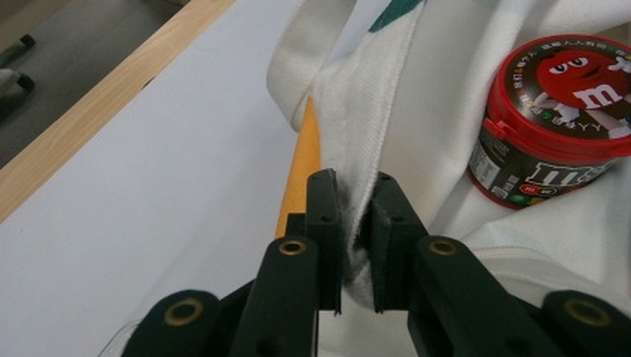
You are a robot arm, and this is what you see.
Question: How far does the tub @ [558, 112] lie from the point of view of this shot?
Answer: Around 13.5 centimetres

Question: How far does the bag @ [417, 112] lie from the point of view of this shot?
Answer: Around 18.3 centimetres

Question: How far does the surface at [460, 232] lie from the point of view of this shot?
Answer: Around 18.7 centimetres

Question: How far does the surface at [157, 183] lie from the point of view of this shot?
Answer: Around 25.3 centimetres

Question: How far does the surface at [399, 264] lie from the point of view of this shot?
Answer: Around 7.9 centimetres

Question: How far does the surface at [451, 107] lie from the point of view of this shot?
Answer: Around 17.4 centimetres

